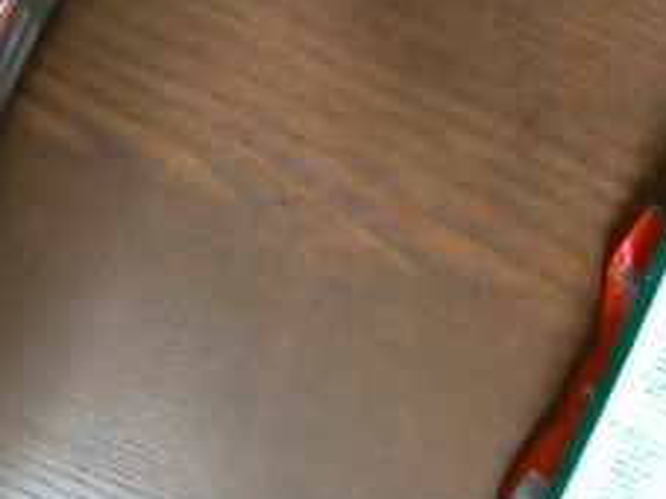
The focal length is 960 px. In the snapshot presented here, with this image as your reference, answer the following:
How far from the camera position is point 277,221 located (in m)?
0.37

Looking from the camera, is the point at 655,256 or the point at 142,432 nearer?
the point at 655,256

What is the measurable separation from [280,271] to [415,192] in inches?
2.41

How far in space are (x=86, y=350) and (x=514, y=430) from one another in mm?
168

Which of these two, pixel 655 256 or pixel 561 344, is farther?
pixel 561 344

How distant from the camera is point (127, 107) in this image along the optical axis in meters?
0.37

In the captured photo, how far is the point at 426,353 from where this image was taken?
373mm

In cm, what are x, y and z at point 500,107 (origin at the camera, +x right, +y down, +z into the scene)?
(6.6, -5.7, 37.7)

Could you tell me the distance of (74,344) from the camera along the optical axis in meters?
0.36

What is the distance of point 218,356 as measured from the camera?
0.37 meters

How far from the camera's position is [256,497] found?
36.8 centimetres

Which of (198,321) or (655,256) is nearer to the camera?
(655,256)

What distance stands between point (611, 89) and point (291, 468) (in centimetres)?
19.5

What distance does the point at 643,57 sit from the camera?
38.2 centimetres

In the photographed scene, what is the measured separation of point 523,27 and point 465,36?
24 mm

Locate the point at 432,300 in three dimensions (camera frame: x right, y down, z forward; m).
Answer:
(0.039, 0.020, 0.374)

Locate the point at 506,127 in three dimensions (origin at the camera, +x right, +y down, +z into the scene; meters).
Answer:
(0.068, -0.048, 0.377)

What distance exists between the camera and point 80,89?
0.37 metres

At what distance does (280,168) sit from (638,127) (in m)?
0.14

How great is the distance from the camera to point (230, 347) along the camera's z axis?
14.49 inches

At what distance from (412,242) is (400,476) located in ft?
0.30
